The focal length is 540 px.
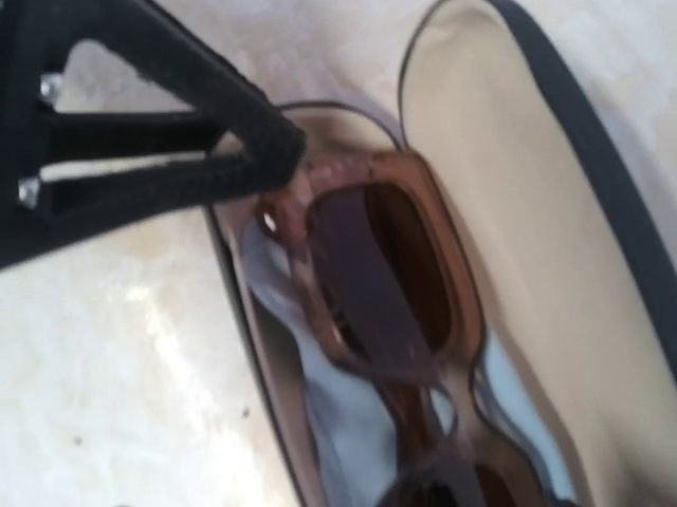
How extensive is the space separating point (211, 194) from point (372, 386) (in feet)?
0.191

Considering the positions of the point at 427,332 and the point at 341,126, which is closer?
the point at 427,332

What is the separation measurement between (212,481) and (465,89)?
0.451 feet

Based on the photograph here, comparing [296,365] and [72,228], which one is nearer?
[72,228]

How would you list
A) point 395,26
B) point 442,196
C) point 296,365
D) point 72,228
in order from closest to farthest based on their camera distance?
1. point 72,228
2. point 296,365
3. point 442,196
4. point 395,26

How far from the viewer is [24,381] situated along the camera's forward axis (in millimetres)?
177

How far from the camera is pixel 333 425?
0.399 ft

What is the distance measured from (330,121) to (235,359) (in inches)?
3.09

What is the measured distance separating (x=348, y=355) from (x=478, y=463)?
0.039m

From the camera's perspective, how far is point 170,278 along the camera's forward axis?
0.173 meters

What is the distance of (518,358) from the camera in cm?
12.9

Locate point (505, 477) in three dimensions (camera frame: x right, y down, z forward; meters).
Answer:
(0.040, 0.052, 0.116)

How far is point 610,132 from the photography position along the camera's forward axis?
158 mm

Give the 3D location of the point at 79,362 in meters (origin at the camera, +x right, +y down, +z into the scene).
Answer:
(-0.087, 0.038, 0.174)

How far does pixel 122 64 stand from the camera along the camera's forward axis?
0.624ft

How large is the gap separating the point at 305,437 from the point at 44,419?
109 millimetres

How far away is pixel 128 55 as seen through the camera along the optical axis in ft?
0.302

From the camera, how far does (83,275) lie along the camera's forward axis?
0.587 ft

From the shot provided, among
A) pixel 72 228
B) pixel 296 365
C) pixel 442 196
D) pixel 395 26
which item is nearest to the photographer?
pixel 72 228

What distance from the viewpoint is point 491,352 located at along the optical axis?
0.129 m

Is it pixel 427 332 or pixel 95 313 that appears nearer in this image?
pixel 427 332

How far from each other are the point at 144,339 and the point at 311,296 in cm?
7.3

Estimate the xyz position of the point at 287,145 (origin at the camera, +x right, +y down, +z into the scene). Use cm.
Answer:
(-1.1, -2.6, 12.9)
